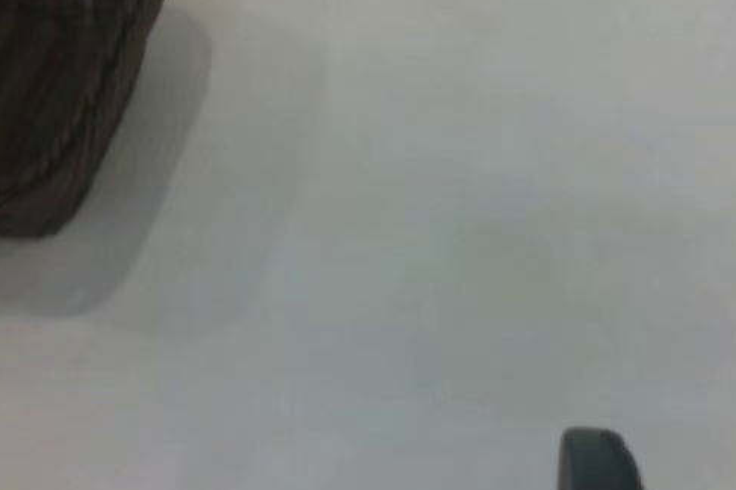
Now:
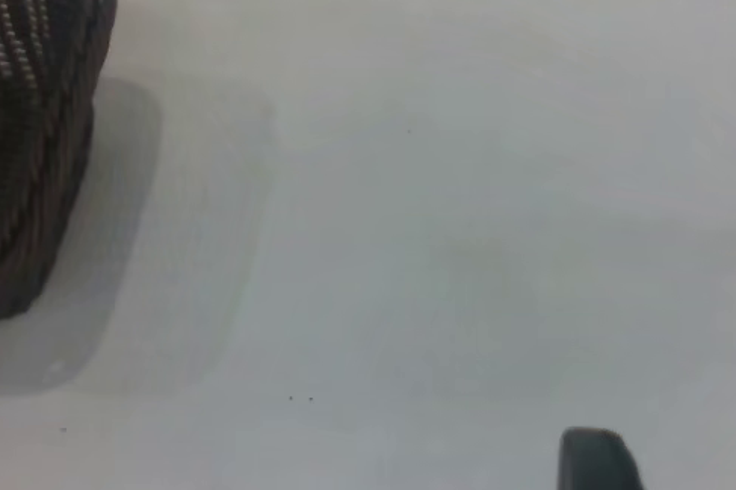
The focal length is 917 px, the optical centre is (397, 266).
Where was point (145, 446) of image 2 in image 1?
[164, 386]
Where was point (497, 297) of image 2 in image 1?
[535, 281]
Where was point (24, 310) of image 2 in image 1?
[55, 233]
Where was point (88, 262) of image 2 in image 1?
[125, 191]
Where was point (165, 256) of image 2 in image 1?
[203, 196]
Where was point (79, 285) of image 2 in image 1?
[113, 213]
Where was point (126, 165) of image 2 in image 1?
[173, 98]
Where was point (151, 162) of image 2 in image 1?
[199, 98]
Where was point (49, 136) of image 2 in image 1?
[107, 58]
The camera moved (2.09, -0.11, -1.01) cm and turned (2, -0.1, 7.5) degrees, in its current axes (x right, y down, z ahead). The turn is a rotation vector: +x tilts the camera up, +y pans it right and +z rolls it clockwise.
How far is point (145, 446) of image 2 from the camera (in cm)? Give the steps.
In image 1: (164, 386)
Lens distortion: small
Without the rotation = (164, 386) rotated by (-2, 0.1, -7.5) degrees = (184, 448)
Disparity in x = 184 - 145 = 39 px
Pixels from centre = 184 - 397 = -213 px
Depth = (focal length * move right - pixels from centre * move ahead) / disparity = (917 * 2.09 - (-213) * (-1.01)) / 39 = (1916.53 - 215.13) / 39 = 1701.4 / 39 = 43.6 cm
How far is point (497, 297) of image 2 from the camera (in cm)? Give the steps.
In image 1: (535, 281)
Lens distortion: small
Without the rotation = (535, 281) rotated by (-2, 0.1, -7.5) degrees = (540, 295)
Disparity in x = 540 - 497 = 43 px
Pixels from centre = 540 - 397 = 143 px
Depth = (focal length * move right - pixels from centre * move ahead) / disparity = (917 * 2.09 - 143 * (-1.01)) / 43 = (1916.53 - (-144.43)) / 43 = 2060.96 / 43 = 47.9 cm
